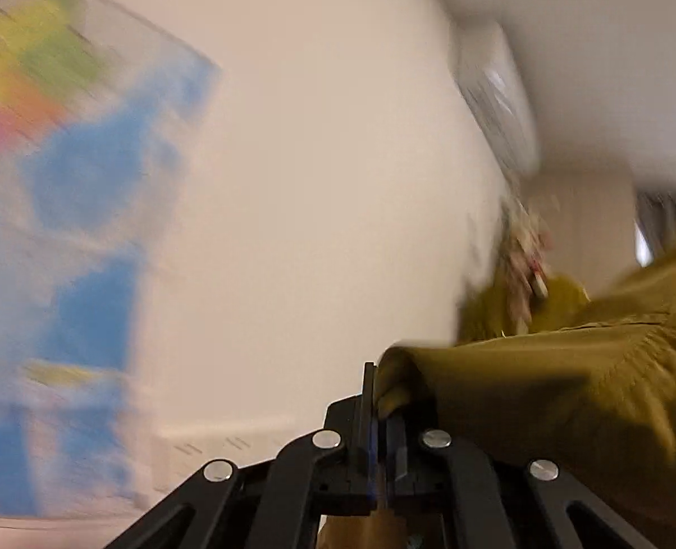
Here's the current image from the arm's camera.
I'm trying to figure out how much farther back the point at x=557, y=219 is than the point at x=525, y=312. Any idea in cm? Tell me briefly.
Looks like 70.2 cm.
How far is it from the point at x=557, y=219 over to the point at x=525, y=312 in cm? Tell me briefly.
Approximately 107.3 cm.
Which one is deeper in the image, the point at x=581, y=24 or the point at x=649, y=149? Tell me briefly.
Looks like the point at x=649, y=149.
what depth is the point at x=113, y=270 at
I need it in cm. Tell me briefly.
About 27.6 cm.
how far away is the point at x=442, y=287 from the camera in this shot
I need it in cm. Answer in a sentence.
It's roughly 85.4 cm from the lens.
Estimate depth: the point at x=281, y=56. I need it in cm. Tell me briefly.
About 41.4 cm from the camera.
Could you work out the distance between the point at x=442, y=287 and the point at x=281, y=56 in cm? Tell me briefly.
Straight line: 65.8 cm.
